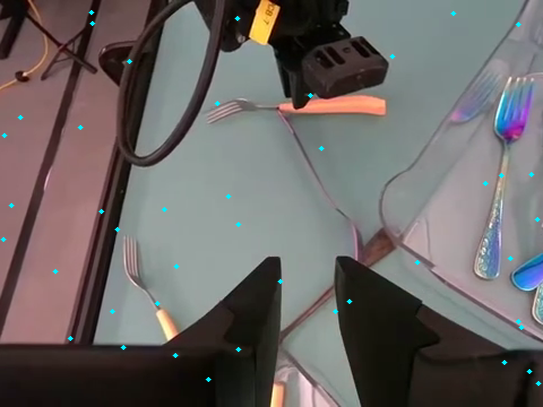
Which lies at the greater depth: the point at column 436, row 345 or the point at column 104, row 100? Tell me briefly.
The point at column 104, row 100 is further away.

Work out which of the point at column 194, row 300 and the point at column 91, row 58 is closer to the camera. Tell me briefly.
The closer one is the point at column 194, row 300.

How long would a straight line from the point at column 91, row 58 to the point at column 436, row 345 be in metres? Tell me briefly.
It comes to 2.366 m.

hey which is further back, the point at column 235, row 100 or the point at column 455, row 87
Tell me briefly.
Looks like the point at column 235, row 100.

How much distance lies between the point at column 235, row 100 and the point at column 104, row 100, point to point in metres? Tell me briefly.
1.666 m

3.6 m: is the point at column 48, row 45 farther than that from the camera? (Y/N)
N

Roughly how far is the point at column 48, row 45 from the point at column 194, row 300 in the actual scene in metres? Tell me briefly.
The distance is about 2.458 m.

